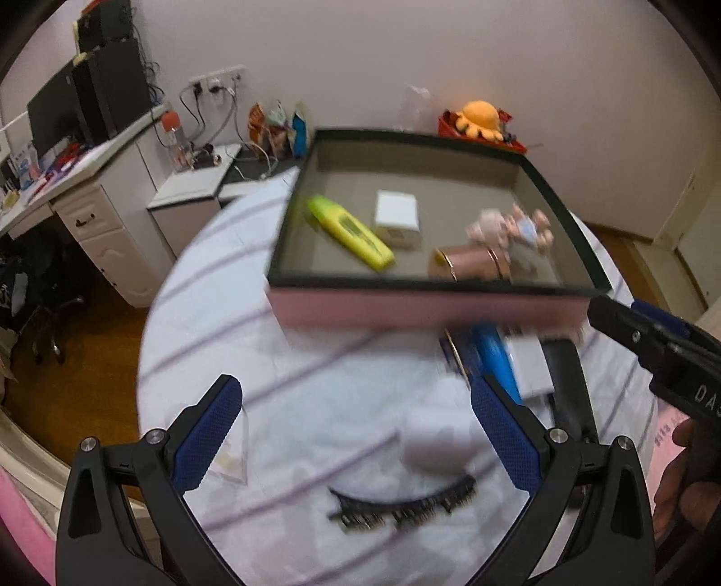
[INFO] sensor-to-surface at x=326, y=441 distance: 16 cm
[INFO] camera range to the surface at x=211, y=402: 8 cm
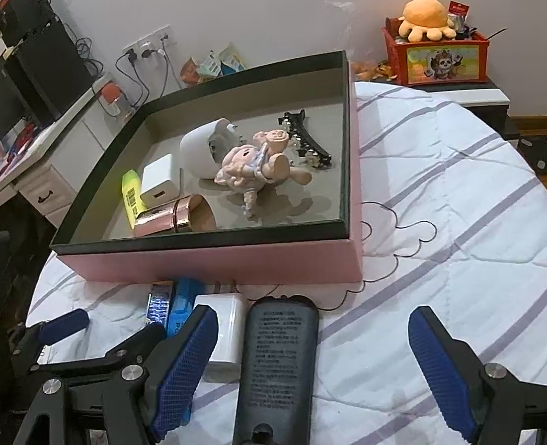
[INFO] sensor-to-surface at x=529, y=287 distance: 14 cm
[INFO] camera range to the surface at x=405, y=439: 12 cm
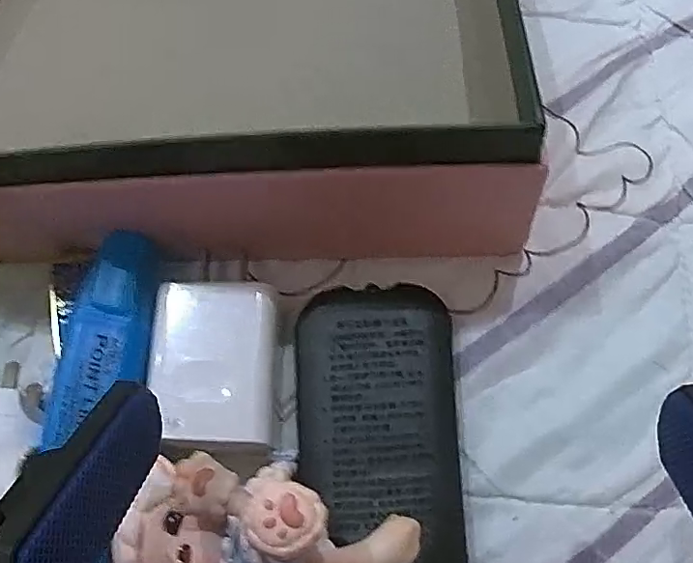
[INFO] sensor-to-surface at x=366, y=274 distance: 19 cm
[INFO] camera range to the surface at x=47, y=117: 23 cm
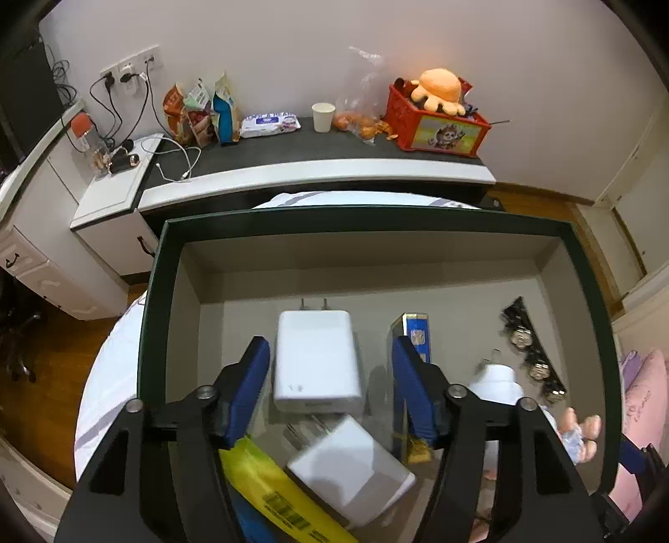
[INFO] sensor-to-surface at x=199, y=311 distance: 14 cm
[INFO] camera range to the surface at x=358, y=255: 15 cm
